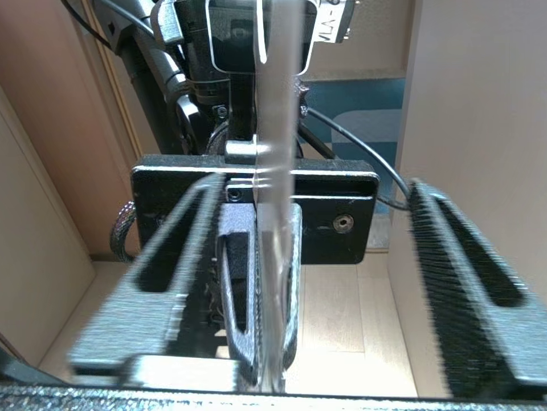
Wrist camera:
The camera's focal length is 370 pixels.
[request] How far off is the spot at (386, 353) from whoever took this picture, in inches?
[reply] 42.0 inches
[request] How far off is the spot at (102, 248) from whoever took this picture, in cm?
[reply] 144.0 centimeters
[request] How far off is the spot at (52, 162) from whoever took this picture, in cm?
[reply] 125.6 centimeters
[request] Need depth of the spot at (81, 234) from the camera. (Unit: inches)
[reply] 55.0 inches
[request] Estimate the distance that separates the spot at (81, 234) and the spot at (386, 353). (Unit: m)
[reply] 1.150 meters
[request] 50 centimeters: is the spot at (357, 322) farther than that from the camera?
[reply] yes
